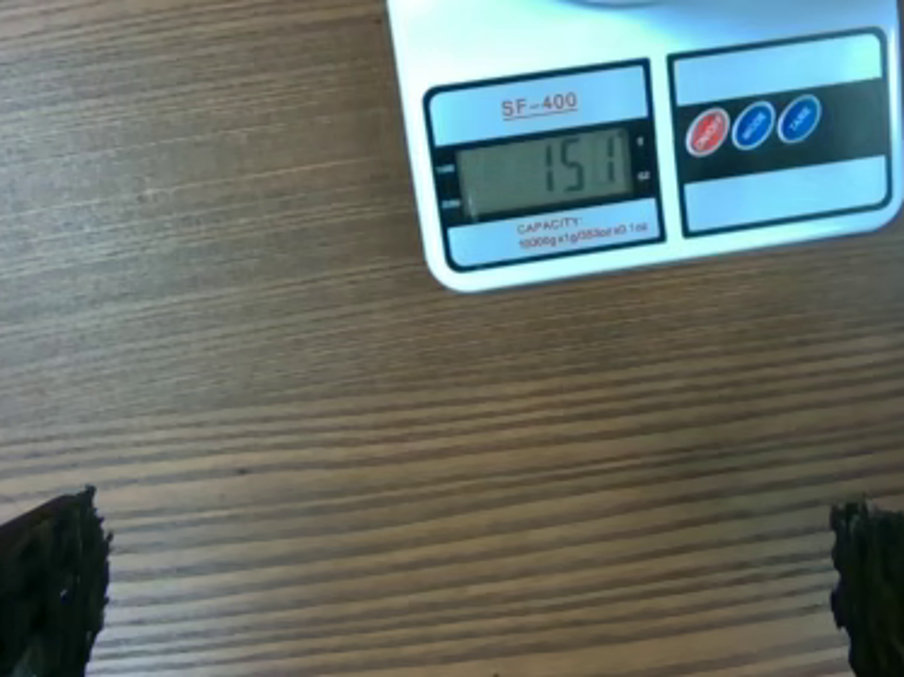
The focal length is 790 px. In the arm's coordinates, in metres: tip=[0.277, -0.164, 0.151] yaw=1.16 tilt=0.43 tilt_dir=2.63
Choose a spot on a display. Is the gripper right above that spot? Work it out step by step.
Display: at (542, 172)
Going straight down, the gripper lands at: (462, 355)
Offset right in the picture ≈ 0.023 m
Offset up in the picture ≈ 0.058 m
Picture right, in the arm's axes = (cos(yaw), sin(yaw)) = (cos(1.16), sin(1.16)) = (0.399, 0.917)
Picture up, in the arm's axes = (-sin(yaw), cos(yaw)) = (-0.917, 0.399)
Move = offset right × picture right + offset up × picture up = 0.023 × (0.399, 0.917) + 0.058 × (-0.917, 0.399) = (-0.044, 0.044) m
Goal = tip + move = (0.277, -0.164) + (-0.044, 0.044) = (0.233, -0.120) m
Distance to move = √((-0.044)² + 0.044²) = 0.062 m
Lined up (within 0.02 m)? 0.062 ≥ 0.02, so no
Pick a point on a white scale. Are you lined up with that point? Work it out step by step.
White scale: at (665, 129)
Going straight down, the gripper lands at: (462, 355)
Offset right in the picture ≈ 0.060 m
Offset up in the picture ≈ 0.072 m
Picture right, in the arm's axes = (cos(yaw), sin(yaw)) = (cos(1.16), sin(1.16)) = (0.399, 0.917)
Picture up, in the arm's axes = (-sin(yaw), cos(yaw)) = (-0.917, 0.399)
Move = offset right × picture right + offset up × picture up = 0.060 × (0.399, 0.917) + 0.072 × (-0.917, 0.399) = (-0.042, 0.084) m
Goal = tip + move = (0.277, -0.164) + (-0.042, 0.084) = (0.235, -0.080) m
Distance to move = √((-0.042)² + 0.084²) = 0.094 m
Lined up (within 0.02 m)? 0.094 ≥ 0.02, so no
